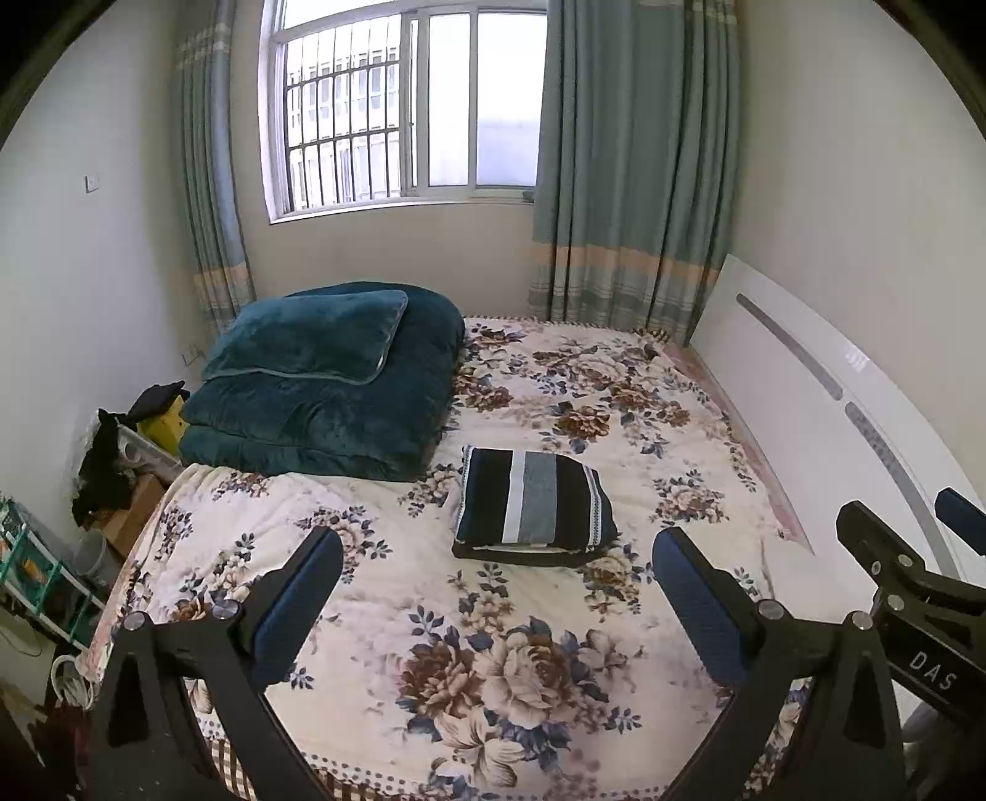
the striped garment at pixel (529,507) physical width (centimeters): 29
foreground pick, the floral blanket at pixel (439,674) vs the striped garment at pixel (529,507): floral blanket
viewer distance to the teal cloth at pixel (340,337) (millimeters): 974
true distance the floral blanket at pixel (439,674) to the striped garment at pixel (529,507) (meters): 0.35
